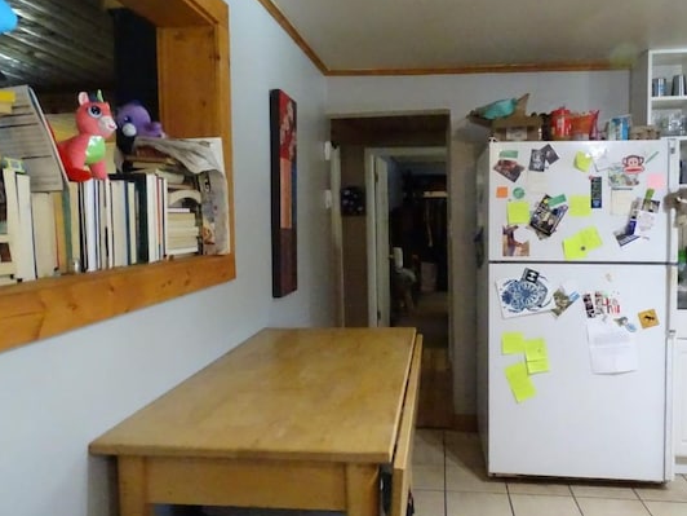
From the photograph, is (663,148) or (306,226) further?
(306,226)

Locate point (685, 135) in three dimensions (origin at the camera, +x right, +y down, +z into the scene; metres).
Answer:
(1.81, -0.65, 2.86)

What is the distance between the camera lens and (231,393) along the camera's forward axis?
53.9 inches

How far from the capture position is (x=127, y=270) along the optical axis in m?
1.23

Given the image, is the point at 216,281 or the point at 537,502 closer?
the point at 216,281

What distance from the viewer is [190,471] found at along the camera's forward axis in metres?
1.11

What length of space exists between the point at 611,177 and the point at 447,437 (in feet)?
5.58

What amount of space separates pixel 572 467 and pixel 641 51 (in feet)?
6.90

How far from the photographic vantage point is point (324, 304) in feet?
10.6

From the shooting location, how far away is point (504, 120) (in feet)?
8.33

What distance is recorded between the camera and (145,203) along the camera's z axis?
4.33 ft

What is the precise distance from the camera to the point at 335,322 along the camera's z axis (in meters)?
3.53

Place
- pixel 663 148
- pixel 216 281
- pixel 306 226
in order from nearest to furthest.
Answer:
pixel 216 281, pixel 663 148, pixel 306 226

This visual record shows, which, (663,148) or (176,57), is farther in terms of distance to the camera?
(663,148)

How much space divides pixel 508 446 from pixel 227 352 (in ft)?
4.90

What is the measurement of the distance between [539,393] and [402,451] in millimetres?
1668

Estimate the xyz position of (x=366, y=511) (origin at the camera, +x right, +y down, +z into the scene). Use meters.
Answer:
(0.04, 0.48, 1.06)

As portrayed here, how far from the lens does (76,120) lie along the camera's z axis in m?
1.21

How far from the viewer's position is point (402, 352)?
1717mm

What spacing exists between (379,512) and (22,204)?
859 millimetres

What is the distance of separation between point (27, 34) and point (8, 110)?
1280mm

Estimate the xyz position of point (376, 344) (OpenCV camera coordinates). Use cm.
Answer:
(11, 28, 182)

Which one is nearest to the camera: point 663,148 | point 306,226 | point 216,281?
point 216,281
